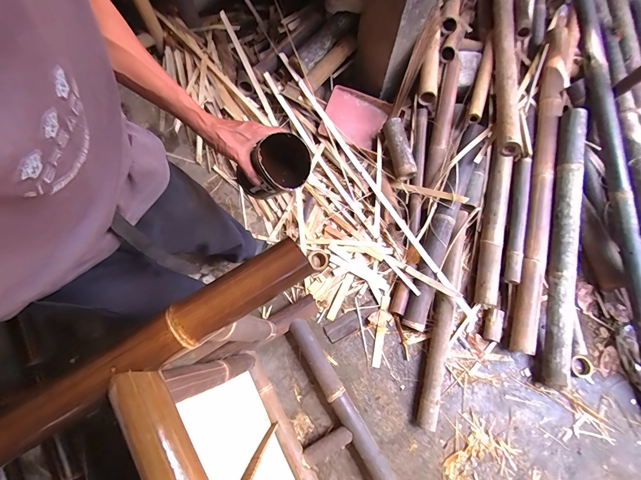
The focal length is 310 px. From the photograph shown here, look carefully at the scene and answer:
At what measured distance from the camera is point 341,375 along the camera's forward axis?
1161 mm

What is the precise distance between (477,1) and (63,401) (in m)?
2.524

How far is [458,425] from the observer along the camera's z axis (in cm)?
112.1

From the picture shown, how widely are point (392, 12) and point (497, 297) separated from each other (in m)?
1.151

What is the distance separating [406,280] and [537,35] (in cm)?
142.2

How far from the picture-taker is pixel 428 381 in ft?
3.661

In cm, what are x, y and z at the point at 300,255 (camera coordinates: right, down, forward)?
(-3.3, 2.5, 49.7)

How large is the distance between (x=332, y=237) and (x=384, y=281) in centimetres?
28.6

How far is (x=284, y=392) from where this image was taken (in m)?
1.139

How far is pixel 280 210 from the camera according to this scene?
1337 mm

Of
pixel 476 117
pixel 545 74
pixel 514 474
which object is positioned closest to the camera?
pixel 514 474

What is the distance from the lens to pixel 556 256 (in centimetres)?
115.1

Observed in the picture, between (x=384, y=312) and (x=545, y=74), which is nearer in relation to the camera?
(x=384, y=312)

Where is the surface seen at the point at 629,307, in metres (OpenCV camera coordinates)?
(1.168, 0.255, 1.154)

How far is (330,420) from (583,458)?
2.938 ft

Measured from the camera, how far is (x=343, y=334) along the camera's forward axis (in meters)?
1.200

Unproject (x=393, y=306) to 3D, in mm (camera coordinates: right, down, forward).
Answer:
(287, 262, 1204)

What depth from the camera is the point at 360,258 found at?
1.271m

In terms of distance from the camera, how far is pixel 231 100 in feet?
4.677

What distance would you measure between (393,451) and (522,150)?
4.109 ft

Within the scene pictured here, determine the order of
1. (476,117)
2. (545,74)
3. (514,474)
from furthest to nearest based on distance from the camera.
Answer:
1. (545,74)
2. (476,117)
3. (514,474)

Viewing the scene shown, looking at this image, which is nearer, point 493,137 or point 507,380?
point 507,380
